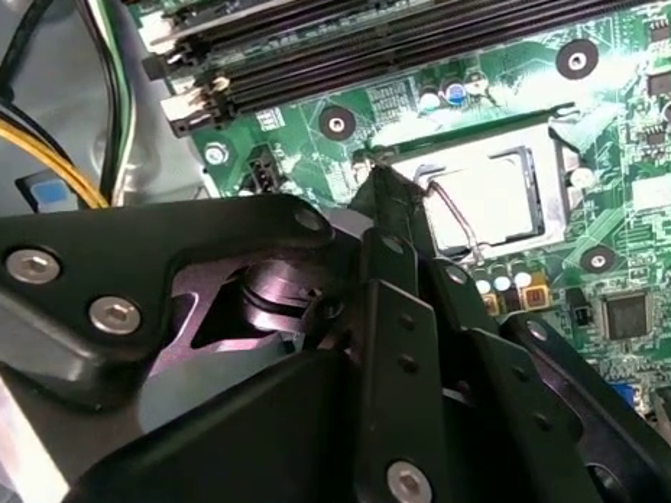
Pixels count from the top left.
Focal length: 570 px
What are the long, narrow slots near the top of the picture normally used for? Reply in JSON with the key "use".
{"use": "holding memory modules"}

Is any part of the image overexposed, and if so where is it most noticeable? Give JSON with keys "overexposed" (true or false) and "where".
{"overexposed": true, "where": "the shiny metal square in the socket and the glare on the board near the upper right"}

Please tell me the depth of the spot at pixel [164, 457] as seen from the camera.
About 2.4 inches

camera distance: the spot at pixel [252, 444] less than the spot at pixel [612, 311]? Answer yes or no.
Yes

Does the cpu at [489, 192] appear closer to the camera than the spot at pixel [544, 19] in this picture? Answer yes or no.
No

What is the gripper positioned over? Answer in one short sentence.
It is positioned over a green computer circuit board.

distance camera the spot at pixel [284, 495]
About 2.5 inches

